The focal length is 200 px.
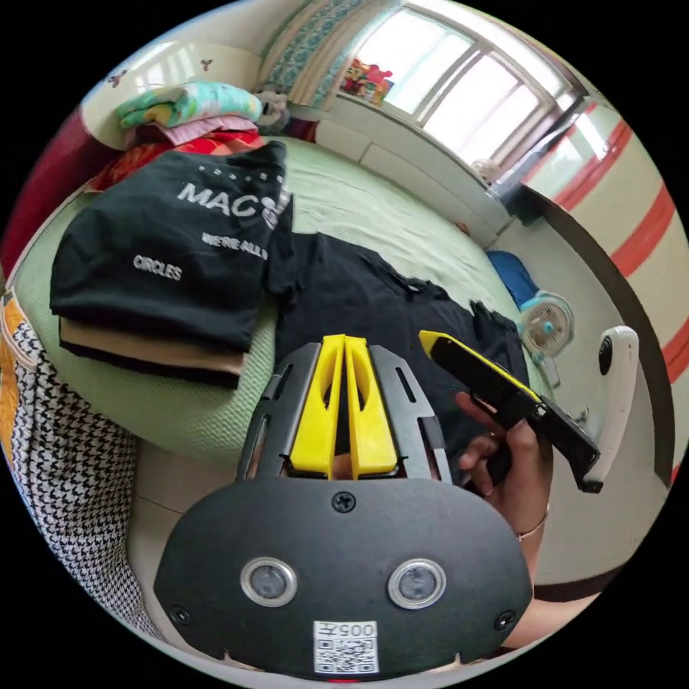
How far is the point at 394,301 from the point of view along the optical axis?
0.498 meters

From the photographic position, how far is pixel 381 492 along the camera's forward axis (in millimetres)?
50

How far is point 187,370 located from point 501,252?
2350 mm

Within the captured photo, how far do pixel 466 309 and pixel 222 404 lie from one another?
766 mm

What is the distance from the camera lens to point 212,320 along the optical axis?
0.715 ft

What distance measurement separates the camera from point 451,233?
1.271 m

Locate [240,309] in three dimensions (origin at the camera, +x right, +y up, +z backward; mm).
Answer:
(-154, 57, -255)

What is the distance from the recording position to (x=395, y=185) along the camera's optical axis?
1.294 meters

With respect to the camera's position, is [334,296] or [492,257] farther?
[492,257]

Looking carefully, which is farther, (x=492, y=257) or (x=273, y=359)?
(x=492, y=257)

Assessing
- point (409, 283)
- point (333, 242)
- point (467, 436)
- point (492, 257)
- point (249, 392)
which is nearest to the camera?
point (249, 392)

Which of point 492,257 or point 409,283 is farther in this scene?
point 492,257

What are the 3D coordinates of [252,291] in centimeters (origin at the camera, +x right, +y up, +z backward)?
(-14.1, 8.6, -26.6)

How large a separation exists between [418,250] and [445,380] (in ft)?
1.804

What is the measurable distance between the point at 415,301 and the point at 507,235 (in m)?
2.093

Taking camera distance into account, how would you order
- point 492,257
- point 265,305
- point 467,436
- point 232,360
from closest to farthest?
point 232,360 → point 265,305 → point 467,436 → point 492,257

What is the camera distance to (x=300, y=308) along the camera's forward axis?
1.182 ft

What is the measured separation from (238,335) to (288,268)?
0.546 ft

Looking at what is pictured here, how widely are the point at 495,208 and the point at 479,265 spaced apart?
954 millimetres

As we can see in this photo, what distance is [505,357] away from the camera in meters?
0.545

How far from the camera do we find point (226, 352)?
0.236 meters

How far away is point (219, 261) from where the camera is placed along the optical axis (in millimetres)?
226

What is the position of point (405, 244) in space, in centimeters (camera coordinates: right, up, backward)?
(21.8, 41.1, -70.0)
